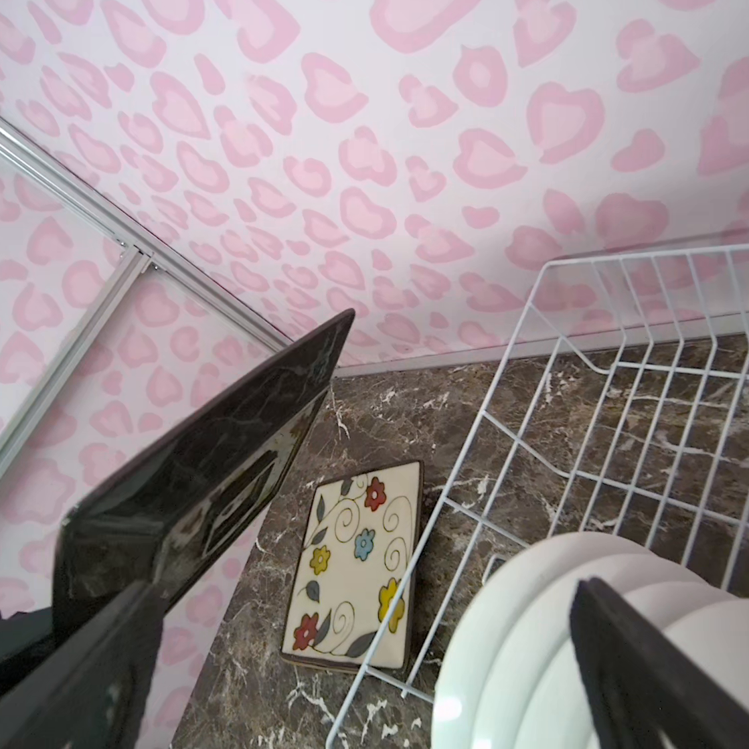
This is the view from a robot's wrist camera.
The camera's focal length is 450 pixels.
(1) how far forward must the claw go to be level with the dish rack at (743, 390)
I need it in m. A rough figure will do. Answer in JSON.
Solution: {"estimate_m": 0.26}
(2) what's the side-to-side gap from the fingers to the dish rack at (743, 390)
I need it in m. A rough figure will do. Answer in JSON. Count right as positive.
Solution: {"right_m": 0.32}
